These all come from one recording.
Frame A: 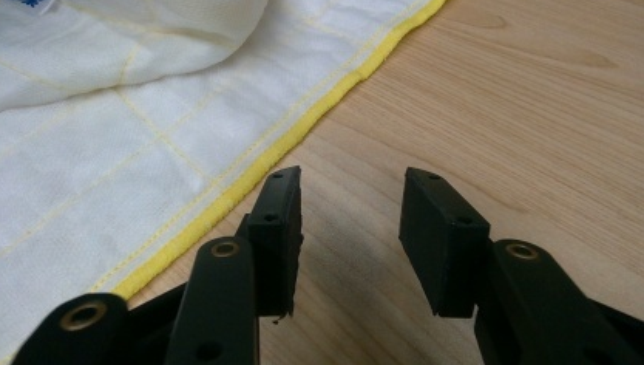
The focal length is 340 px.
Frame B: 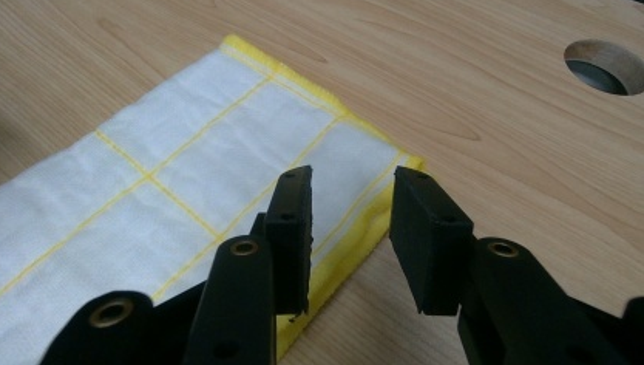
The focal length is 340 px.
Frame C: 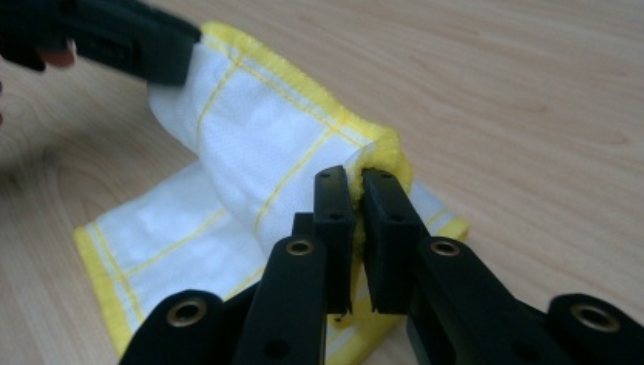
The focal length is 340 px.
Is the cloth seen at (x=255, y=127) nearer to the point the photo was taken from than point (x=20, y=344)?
yes

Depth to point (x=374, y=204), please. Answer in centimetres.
8.2 centimetres

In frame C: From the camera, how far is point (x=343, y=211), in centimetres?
7.6 centimetres

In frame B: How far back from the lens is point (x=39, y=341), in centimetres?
12.3 centimetres

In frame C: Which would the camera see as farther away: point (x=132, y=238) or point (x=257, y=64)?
point (x=132, y=238)

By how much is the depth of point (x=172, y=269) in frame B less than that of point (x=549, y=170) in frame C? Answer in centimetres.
3.8 centimetres

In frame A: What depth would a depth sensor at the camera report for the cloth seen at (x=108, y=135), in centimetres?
14.5 centimetres

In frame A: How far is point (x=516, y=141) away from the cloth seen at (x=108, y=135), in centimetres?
17.2 centimetres

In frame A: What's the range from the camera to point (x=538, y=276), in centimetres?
6.1 centimetres

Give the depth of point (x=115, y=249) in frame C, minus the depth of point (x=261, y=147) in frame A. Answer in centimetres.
2.9 centimetres

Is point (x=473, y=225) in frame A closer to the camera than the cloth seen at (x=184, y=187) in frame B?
yes

